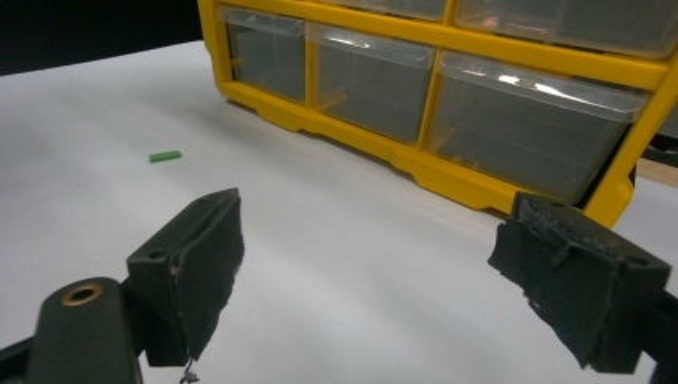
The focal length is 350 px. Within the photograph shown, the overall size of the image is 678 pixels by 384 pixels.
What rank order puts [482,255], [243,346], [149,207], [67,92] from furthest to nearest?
[67,92] > [149,207] > [482,255] > [243,346]

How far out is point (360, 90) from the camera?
29.6 cm

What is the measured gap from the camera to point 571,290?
0.075 metres

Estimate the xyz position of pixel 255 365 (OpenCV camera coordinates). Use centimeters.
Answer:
(-4.0, 8.3, 16.4)

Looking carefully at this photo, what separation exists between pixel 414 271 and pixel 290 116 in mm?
203

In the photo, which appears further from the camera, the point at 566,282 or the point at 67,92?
the point at 67,92

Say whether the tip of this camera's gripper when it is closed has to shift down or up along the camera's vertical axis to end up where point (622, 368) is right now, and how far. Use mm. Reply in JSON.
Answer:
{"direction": "down", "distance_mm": 29}

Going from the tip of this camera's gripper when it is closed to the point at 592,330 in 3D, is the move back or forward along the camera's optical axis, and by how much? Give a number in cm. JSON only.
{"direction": "back", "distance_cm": 4.3}

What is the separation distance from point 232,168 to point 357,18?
15.7cm

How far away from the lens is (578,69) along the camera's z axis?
0.191m

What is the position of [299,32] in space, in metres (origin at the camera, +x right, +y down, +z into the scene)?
(-0.033, -0.136, 0.297)

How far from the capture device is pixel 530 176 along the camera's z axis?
0.242 meters

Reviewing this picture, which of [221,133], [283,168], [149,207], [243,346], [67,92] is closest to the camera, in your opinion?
[243,346]

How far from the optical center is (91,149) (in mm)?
314

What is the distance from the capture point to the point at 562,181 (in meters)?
0.230

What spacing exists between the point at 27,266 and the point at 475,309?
0.867ft

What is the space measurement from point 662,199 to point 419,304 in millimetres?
245

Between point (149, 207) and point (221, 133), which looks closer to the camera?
point (149, 207)

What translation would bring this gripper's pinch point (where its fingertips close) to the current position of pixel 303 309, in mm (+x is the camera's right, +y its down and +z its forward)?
(-28, 58, 78)

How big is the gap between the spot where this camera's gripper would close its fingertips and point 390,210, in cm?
15.2

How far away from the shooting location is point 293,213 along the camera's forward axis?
254 mm

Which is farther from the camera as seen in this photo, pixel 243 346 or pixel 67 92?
pixel 67 92

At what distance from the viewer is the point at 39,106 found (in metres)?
0.383

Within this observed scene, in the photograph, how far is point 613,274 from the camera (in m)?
0.065

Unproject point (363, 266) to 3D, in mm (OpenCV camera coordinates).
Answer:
(16, 46, 216)

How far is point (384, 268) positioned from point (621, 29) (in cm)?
17.9

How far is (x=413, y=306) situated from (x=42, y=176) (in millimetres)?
304
